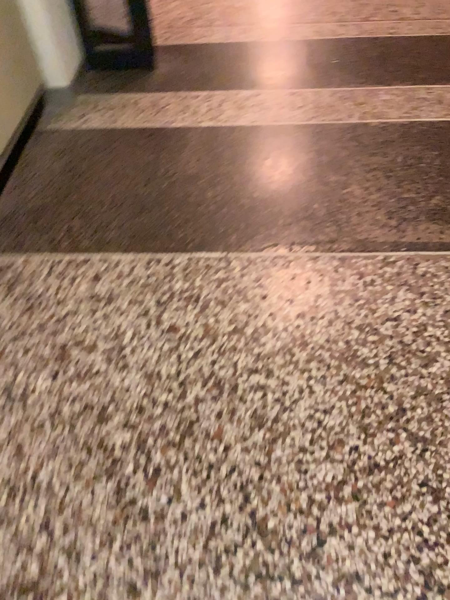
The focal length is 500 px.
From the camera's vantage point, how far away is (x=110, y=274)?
160 centimetres

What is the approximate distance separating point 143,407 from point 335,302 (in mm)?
629

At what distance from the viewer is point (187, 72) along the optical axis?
2.45 metres

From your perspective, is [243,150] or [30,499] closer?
[30,499]

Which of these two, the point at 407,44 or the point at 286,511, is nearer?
the point at 286,511

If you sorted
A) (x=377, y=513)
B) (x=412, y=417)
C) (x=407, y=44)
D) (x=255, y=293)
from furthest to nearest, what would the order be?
1. (x=407, y=44)
2. (x=255, y=293)
3. (x=412, y=417)
4. (x=377, y=513)

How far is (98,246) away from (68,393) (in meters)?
0.56

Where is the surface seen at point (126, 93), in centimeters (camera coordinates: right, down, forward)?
(-46, -94, 233)

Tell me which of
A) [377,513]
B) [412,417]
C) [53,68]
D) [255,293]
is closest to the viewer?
[377,513]

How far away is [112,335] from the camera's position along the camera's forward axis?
1443mm

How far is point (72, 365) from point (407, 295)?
3.24 feet

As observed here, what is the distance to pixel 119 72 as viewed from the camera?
245 centimetres

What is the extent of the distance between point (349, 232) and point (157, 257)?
641mm

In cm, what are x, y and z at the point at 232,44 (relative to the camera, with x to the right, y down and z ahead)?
(4, -132, 264)

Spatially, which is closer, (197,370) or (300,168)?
(197,370)

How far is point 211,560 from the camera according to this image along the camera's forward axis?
41.4 inches

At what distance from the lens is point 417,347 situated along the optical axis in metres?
1.36

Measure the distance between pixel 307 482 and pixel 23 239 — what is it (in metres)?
1.23

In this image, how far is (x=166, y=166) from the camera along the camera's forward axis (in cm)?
194

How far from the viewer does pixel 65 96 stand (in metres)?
2.33

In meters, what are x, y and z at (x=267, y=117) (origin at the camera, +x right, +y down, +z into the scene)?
(0.19, -0.76, 2.15)

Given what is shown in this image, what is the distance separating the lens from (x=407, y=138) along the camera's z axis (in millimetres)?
2000

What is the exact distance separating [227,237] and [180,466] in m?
0.78
